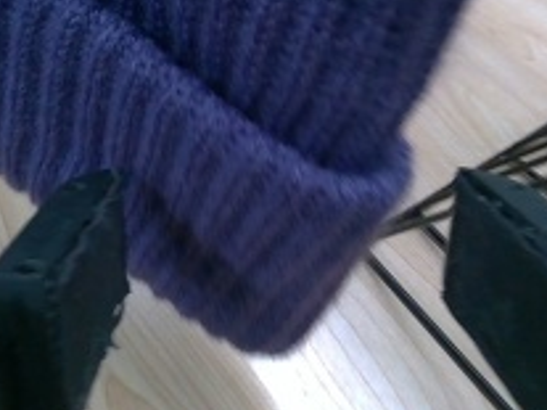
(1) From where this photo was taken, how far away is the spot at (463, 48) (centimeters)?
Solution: Around 33.8 centimeters.
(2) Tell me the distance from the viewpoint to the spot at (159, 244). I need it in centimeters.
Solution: Around 14.0 centimeters.
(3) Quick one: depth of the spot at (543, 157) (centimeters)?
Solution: Around 29.0 centimeters.
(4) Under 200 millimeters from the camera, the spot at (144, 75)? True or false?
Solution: True.
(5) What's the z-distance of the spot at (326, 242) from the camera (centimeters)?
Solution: Around 11.7 centimeters.
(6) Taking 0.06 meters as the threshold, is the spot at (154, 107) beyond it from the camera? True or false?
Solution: True.
